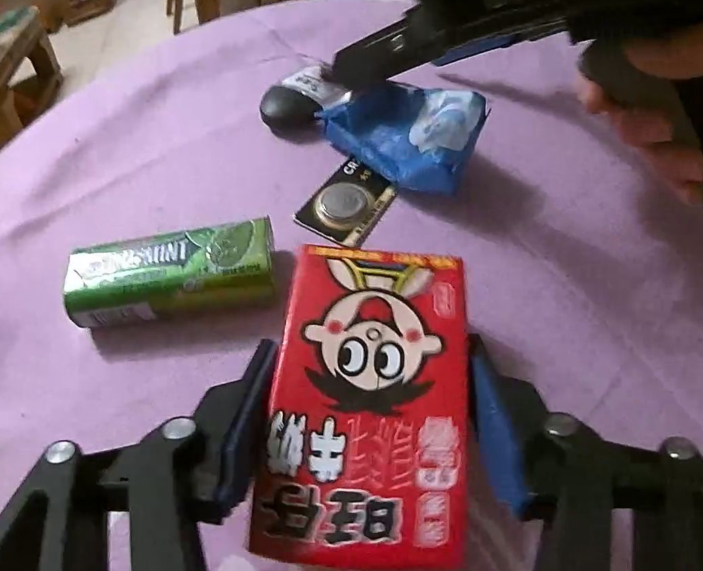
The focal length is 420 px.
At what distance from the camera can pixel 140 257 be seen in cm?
13.3

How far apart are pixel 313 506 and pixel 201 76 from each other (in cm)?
23.1

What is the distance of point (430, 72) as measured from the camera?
0.218 metres

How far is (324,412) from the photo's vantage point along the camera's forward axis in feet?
0.317

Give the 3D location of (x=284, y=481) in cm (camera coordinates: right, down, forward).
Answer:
(-1.5, 4.5, 8.8)

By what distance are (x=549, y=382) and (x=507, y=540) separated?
0.054m

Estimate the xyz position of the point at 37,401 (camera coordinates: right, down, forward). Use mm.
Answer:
(-116, 46, 121)

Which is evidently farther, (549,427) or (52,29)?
(52,29)

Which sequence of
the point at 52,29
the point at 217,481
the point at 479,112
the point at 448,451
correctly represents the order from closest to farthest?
the point at 217,481 → the point at 448,451 → the point at 479,112 → the point at 52,29

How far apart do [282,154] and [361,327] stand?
11.0 centimetres

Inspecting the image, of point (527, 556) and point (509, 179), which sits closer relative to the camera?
point (527, 556)

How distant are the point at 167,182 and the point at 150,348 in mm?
82

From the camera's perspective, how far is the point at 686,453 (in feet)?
0.204

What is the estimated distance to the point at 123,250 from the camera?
13.4 centimetres

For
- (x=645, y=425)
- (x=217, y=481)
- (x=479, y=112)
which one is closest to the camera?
(x=217, y=481)

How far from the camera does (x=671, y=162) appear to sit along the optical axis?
0.133 metres

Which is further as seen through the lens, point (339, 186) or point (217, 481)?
point (339, 186)

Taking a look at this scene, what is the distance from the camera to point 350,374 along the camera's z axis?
0.101 metres

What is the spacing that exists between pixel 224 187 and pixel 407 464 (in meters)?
0.136

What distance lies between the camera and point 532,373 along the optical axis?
129 mm

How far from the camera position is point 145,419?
121mm

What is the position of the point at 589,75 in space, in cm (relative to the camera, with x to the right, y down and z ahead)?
(9.6, -8.3, 13.6)

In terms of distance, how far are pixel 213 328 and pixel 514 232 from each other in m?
0.120
